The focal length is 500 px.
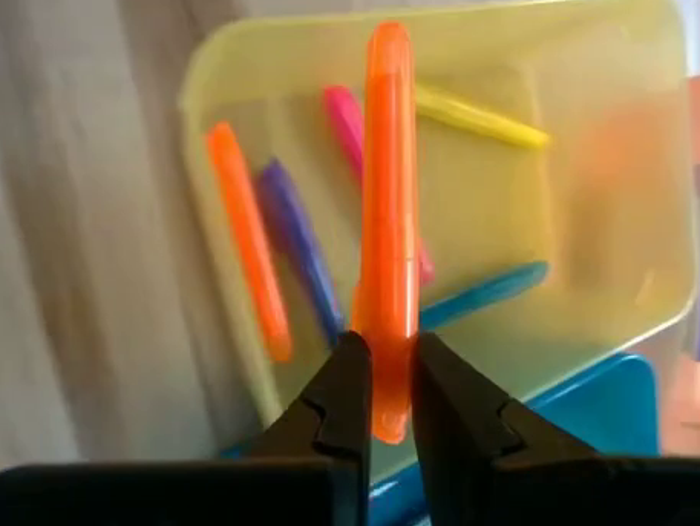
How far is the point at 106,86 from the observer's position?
0.161 metres

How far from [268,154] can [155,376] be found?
3.60 inches

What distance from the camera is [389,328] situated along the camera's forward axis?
0.095m

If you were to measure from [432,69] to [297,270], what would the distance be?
0.103 metres

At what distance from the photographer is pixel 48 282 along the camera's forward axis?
0.524 feet

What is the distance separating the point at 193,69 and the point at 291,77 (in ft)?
0.118

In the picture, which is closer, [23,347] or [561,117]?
[23,347]

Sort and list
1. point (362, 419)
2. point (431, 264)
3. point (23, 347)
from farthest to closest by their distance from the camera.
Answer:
point (431, 264) > point (23, 347) > point (362, 419)

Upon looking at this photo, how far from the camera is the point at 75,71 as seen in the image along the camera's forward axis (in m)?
0.157

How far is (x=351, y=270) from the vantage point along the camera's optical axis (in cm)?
20.7

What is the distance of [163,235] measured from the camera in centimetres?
17.4

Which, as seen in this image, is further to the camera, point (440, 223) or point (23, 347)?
point (440, 223)

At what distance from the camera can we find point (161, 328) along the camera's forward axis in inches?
6.97

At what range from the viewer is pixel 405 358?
0.096 meters

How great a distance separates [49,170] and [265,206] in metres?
0.072

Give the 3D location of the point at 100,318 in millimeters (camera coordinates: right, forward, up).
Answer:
(-86, 168, -19)

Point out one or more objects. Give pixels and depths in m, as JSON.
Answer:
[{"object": "orange marker", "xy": [391, 223], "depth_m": 0.097}]

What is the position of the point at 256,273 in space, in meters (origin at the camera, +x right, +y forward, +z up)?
(-0.035, 0.186, -0.004)
